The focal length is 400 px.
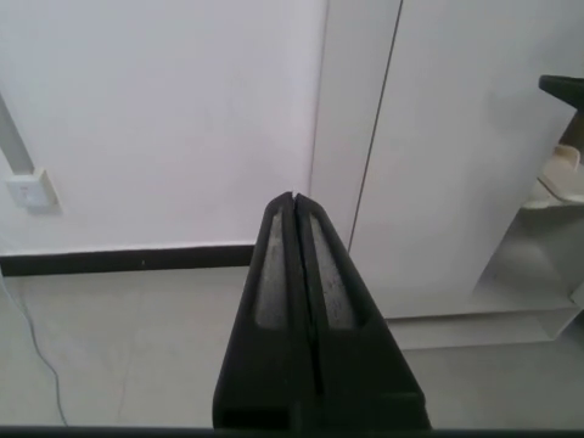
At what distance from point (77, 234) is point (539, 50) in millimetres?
736

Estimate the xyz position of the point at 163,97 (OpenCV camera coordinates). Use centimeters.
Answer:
(-19.3, -18.1, 57.8)

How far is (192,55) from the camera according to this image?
0.55 m

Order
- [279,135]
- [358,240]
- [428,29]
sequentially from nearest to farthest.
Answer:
[428,29] < [358,240] < [279,135]

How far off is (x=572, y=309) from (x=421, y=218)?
41.4cm

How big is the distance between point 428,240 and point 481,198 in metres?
0.08

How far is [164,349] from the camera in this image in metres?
0.69

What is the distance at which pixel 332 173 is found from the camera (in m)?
0.45

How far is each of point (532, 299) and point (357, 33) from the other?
576 millimetres

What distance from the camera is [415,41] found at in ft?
1.13

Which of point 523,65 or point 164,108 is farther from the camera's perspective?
point 164,108

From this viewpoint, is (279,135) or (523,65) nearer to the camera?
(523,65)

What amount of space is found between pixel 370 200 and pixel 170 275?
49.2 cm

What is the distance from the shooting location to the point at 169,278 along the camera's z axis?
0.79 m

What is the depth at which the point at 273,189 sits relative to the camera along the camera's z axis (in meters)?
0.71

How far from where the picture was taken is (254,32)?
543 mm

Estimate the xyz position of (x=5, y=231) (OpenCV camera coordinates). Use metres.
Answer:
(-0.531, 0.023, 0.684)

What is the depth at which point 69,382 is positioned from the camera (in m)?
0.63

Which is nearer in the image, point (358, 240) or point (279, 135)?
point (358, 240)

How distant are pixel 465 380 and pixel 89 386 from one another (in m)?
0.65

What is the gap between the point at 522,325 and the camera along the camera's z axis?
794mm

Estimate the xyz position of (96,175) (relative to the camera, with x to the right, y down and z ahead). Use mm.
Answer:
(-330, -73, 640)

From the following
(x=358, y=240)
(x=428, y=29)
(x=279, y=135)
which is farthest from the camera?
(x=279, y=135)
